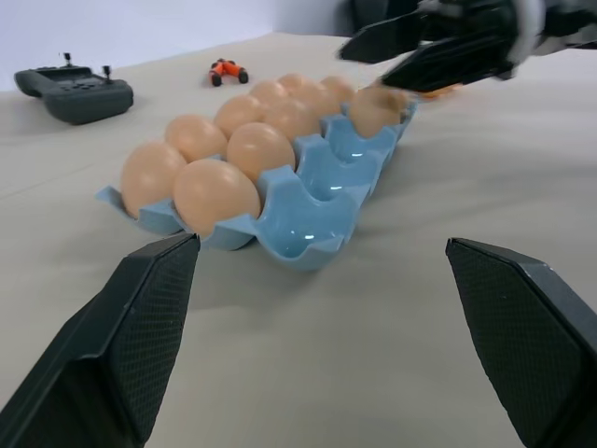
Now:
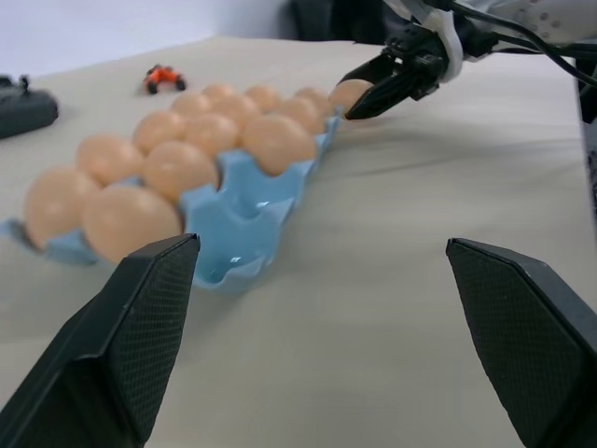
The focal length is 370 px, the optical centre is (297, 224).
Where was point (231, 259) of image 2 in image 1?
[305, 237]
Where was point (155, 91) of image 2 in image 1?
[219, 84]
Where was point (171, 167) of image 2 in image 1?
[252, 146]
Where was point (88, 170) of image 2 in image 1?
[177, 146]
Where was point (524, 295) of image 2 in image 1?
on the gripper
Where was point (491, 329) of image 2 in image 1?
on the gripper
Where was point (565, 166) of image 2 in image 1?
out of view
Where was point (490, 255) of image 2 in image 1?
on the gripper
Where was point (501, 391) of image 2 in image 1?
on the gripper
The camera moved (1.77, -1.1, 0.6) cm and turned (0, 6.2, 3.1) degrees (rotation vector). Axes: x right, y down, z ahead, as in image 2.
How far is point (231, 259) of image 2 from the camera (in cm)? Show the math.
In image 1: (305, 237)
Lens distortion: small
Corrected for the turn = (305, 237) rotated by (0, -6.2, -3.1) degrees = (266, 238)
Disparity in x = 266 - 231 = 35 px
Pixels from centre = 266 - 297 = -31 px
Depth = (focal length × move right - pixels from centre × move ahead) / disparity = (370 × 1.77 - (-31) × 0.6) / 35 = (654.9 - (-18.6)) / 35 = 673.5 / 35 = 19.2 cm
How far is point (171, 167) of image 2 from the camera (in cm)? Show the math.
In image 1: (252, 146)
Lens distortion: small
Corrected for the turn = (252, 146) rotated by (0, -6.2, -3.1) degrees = (206, 148)
Disparity in x = 206 - 171 = 35 px
Pixels from centre = 206 - 297 = -91 px
Depth = (focal length × move right - pixels from centre × move ahead) / disparity = (370 × 1.77 - (-91) × 0.6) / 35 = (654.9 - (-54.6)) / 35 = 709.5 / 35 = 20.3 cm
